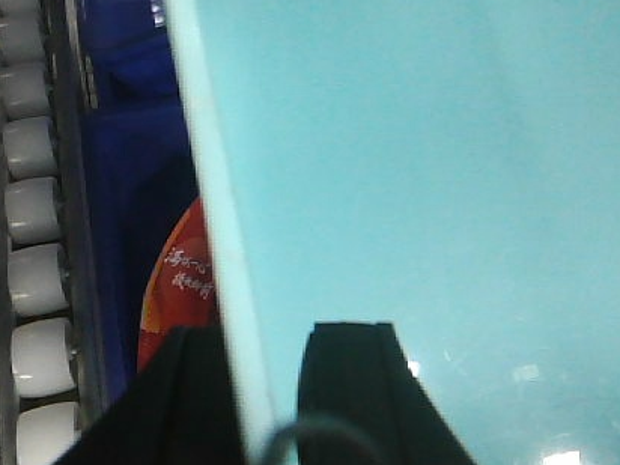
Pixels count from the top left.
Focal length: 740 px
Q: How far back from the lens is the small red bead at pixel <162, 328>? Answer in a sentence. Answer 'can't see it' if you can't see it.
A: can't see it
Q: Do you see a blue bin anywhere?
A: yes
